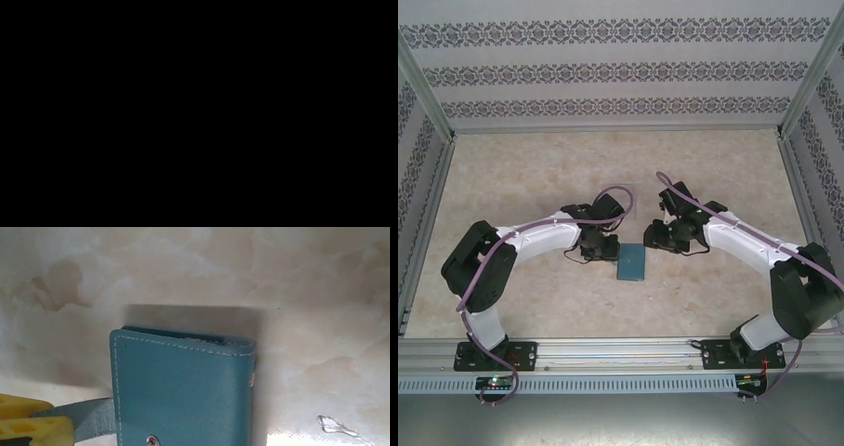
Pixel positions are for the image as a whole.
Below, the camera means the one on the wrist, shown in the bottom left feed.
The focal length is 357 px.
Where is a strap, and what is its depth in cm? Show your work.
Location: (93, 417)
Endpoints: (72, 404), (79, 441)
Size in the image = √((79 − 72)² + (441 − 404)²) = 38 px
Real size ≈ 1.9 cm
Distance from the camera = focal length × real size / size in the image = 357 × 1.9 / 38 = 17.8 cm
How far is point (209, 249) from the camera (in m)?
0.15
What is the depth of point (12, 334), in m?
0.22
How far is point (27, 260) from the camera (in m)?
0.20
